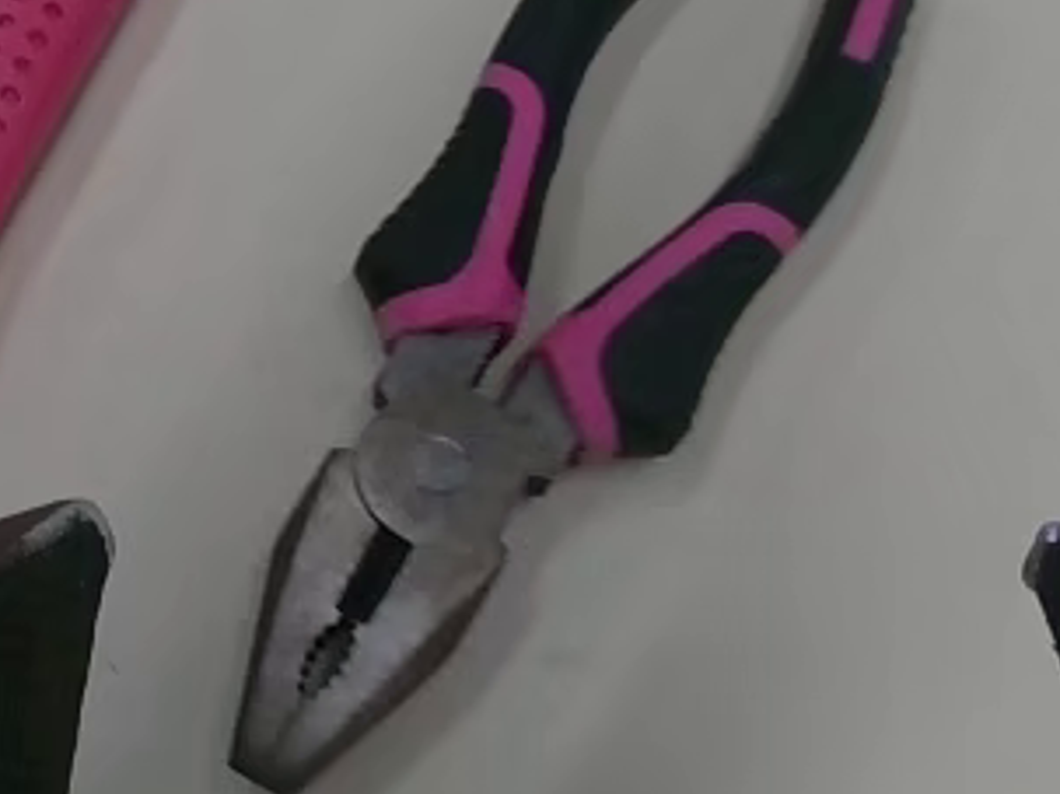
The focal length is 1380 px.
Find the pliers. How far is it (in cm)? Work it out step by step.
Position in the image: (390, 547)
Opposite edges: (384, 227), (690, 417)
Apparent size = √((690 - 384)² + (417 - 227)²) = 360 px
Real size ≈ 4.8 cm
Distance = focal length × real size / apparent size = 1380 × 4.8 / 360 = 18.4 cm
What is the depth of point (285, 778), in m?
0.16
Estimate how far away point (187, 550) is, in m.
0.18
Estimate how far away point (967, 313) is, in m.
0.20
